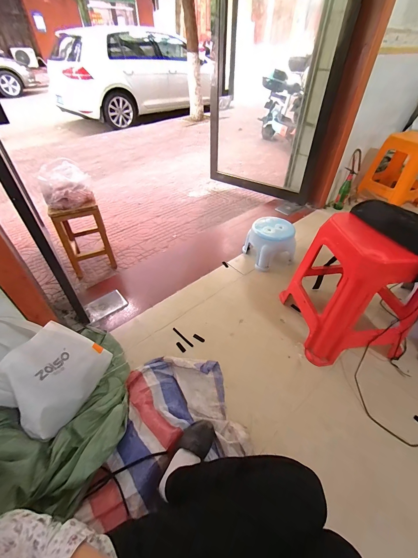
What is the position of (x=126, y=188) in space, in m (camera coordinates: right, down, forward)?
(-0.732, -0.809, 2.198)

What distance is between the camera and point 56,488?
0.635 m

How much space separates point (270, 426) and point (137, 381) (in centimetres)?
49.1

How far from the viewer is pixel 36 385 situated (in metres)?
0.718

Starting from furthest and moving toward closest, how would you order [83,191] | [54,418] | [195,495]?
[83,191]
[54,418]
[195,495]

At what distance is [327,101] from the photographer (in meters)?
1.443

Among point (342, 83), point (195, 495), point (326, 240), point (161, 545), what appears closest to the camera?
point (161, 545)

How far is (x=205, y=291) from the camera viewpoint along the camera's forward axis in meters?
1.209

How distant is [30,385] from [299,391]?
0.875 m

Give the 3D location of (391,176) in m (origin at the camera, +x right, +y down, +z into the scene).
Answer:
(1.352, -0.759, 1.822)

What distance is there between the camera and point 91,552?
0.283 meters

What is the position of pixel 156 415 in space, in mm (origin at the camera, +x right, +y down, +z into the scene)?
(-166, 429, 775)

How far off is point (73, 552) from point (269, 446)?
0.673m

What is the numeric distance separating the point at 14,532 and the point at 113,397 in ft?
2.018

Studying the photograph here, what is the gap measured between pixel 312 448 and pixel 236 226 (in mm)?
1314

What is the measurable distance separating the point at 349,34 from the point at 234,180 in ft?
3.454

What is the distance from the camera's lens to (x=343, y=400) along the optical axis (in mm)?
855

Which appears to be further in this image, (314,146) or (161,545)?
(314,146)

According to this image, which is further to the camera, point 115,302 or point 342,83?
point 342,83

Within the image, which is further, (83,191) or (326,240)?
(83,191)

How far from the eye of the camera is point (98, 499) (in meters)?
0.657

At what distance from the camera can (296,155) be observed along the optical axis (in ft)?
5.780

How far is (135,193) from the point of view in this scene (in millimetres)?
2134
